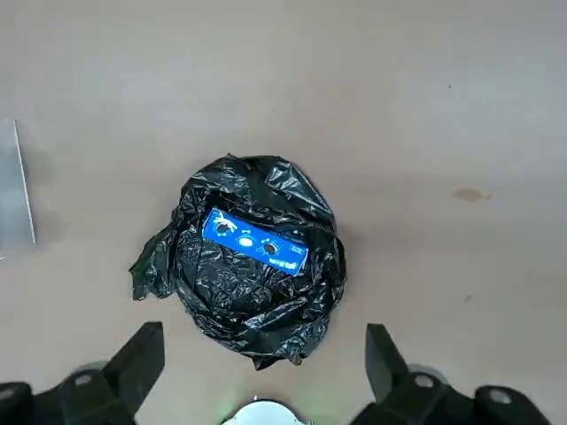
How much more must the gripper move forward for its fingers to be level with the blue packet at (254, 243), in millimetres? approximately 419 millimetres
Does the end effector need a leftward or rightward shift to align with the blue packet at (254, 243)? left
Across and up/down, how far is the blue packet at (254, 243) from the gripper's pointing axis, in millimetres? 50 millimetres left / 46 millimetres down
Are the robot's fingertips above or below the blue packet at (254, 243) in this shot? below
